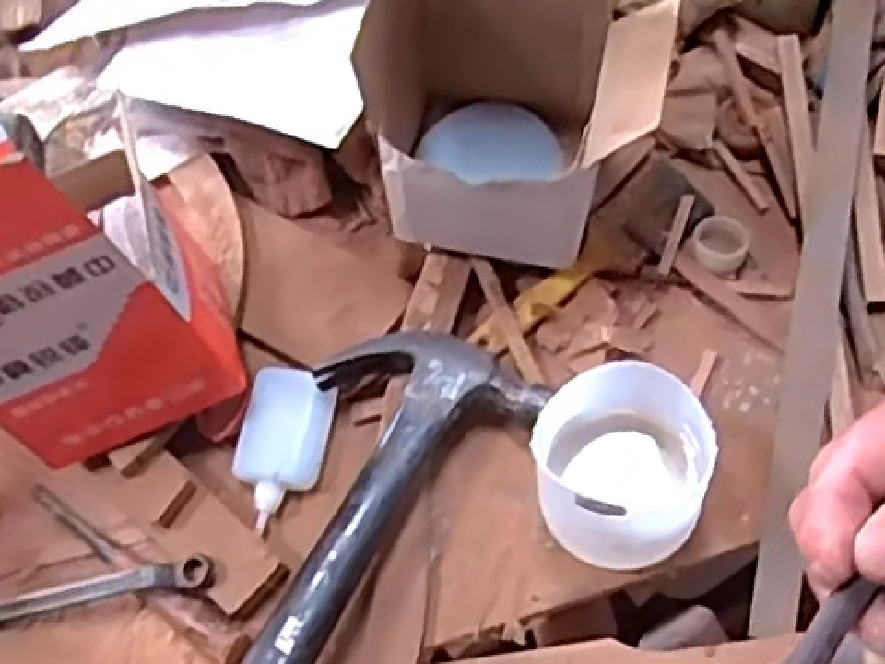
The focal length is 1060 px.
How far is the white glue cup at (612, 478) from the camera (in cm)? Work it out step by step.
Edge pixels: (626, 359), (626, 572)
Real span ≈ 11.8 cm
Apparent span = 572 - 359 = 213 px
Depth = focal length * real span / apparent span = 1060 * 11.8 / 213 = 58.7 cm
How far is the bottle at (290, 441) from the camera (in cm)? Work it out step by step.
Edge pixels: (301, 369), (260, 534)
Real span ≈ 10.1 cm
Apparent span = sqrt((301 - 260)^2 + (534 - 369)^2) = 170 px
Depth = focal length * real span / apparent span = 1060 * 10.1 / 170 = 63.0 cm
